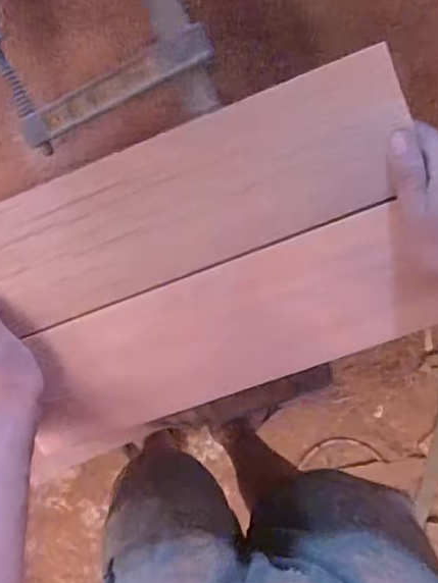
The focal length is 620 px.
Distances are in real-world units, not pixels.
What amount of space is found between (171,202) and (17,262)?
0.138 meters

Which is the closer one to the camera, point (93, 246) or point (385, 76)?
point (385, 76)

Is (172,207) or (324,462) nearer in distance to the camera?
(172,207)

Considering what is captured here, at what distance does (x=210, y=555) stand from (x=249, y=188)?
353mm

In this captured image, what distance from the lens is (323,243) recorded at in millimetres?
513

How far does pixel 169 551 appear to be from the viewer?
1.963ft

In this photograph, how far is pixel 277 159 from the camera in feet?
1.634

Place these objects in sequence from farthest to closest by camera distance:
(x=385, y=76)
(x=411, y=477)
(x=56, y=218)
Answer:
(x=411, y=477)
(x=56, y=218)
(x=385, y=76)

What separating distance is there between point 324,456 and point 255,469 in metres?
0.461

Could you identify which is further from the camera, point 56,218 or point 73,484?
point 73,484

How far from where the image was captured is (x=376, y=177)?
48.4 cm

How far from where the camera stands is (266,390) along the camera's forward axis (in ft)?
4.464

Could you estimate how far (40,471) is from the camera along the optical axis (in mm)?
1457

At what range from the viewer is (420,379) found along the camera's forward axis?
1.382 meters

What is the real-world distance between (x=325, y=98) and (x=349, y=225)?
0.102 metres

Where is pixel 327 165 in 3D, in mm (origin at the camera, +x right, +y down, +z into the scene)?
(86, -100, 493)

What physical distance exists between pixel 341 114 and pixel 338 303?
0.504 feet

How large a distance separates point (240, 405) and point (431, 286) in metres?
0.936

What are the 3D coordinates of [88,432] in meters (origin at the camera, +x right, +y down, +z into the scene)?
(-0.118, 0.128, 0.552)

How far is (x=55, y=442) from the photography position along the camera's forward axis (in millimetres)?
559

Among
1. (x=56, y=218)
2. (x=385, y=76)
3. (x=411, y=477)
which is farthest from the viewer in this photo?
(x=411, y=477)

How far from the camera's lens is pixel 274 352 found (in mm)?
549

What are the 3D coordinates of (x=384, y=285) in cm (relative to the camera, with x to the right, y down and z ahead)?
(13.5, -0.5, 50.8)
